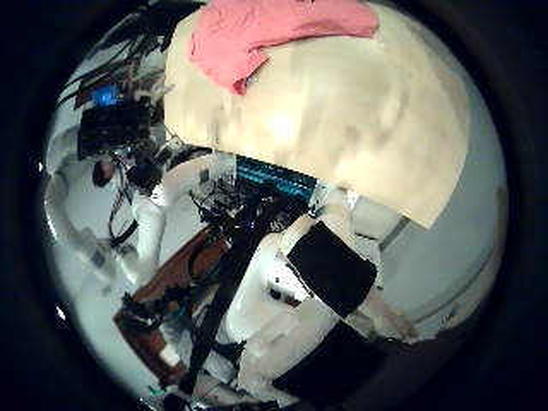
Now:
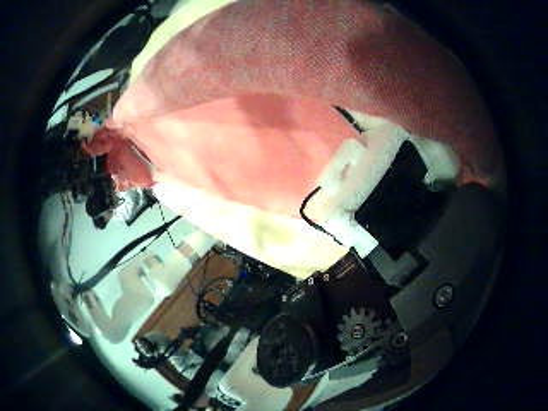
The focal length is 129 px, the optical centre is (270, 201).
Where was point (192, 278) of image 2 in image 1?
[186, 253]
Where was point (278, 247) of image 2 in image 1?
[297, 132]
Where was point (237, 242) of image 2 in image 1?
[254, 146]
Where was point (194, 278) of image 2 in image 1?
[188, 253]
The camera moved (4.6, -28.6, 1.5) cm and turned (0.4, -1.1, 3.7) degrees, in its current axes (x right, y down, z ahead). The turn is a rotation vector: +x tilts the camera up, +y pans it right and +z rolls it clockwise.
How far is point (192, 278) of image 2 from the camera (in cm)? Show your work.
Same point in image 1: (186, 253)
Lens distortion: too large to triangulate
Depth ~ 140.3 cm
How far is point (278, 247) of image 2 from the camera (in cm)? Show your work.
Same point in image 1: (297, 132)
Lens distortion: too large to triangulate
Depth ~ 28.9 cm
